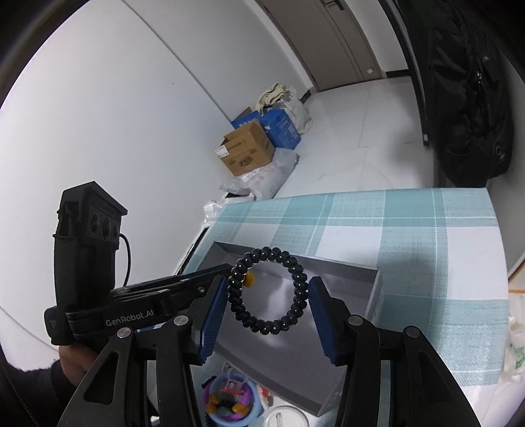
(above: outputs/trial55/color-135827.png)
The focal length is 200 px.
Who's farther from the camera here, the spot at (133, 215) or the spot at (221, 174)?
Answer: spot at (221, 174)
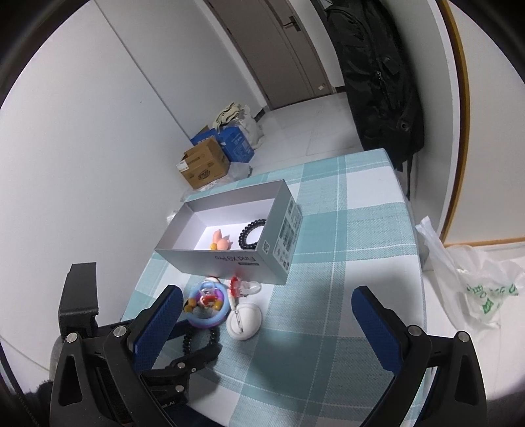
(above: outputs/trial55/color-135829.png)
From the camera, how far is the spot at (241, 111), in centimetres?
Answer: 138.8
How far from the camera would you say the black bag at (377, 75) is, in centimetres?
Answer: 26.2
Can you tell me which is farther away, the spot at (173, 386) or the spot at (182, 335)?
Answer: spot at (182, 335)
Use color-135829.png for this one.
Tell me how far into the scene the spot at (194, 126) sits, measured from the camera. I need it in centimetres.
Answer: 135.8
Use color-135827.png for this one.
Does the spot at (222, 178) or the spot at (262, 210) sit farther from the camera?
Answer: spot at (222, 178)
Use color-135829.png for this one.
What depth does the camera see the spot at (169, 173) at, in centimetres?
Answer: 116.7
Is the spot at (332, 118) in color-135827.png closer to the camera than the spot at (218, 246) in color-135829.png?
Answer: Nope.
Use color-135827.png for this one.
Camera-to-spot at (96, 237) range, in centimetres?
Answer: 11.8
